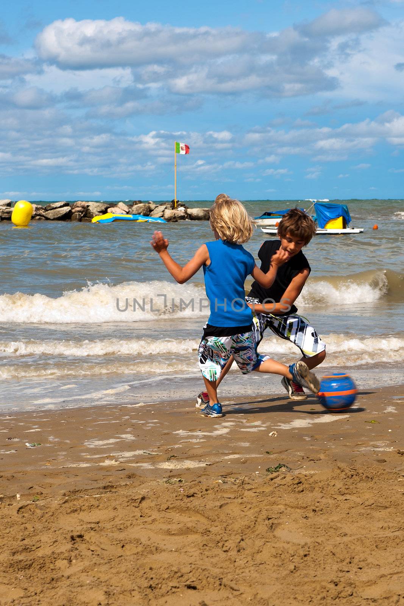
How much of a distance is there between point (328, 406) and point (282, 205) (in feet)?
252

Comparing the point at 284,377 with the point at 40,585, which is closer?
the point at 40,585

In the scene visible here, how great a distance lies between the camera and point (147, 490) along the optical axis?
301 cm

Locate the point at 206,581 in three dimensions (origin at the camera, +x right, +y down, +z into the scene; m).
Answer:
(0.02, 1.05, 2.14)

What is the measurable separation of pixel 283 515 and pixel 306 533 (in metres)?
0.19

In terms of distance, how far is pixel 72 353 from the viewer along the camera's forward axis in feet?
24.8

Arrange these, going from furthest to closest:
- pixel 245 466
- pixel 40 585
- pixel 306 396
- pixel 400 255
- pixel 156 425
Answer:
pixel 400 255 → pixel 306 396 → pixel 156 425 → pixel 245 466 → pixel 40 585

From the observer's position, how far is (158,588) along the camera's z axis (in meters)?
2.11

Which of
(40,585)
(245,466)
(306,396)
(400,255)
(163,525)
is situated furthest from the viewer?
(400,255)

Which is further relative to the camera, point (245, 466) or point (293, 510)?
point (245, 466)

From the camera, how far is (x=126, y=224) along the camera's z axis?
34.6 meters

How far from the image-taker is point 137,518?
2.68m

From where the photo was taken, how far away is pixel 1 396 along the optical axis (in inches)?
220

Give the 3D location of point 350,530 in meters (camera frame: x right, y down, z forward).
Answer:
(0.65, 1.00, 2.51)

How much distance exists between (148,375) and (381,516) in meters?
4.17

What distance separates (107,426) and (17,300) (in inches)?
284

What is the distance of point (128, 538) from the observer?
2482 millimetres

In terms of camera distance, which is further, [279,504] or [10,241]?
[10,241]

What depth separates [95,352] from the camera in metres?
7.62

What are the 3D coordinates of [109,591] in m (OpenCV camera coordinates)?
(-0.34, 1.06, 2.09)

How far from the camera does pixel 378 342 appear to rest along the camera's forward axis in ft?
26.1

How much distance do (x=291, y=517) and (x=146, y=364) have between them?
4.41 meters

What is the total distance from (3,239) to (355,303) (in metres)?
14.5
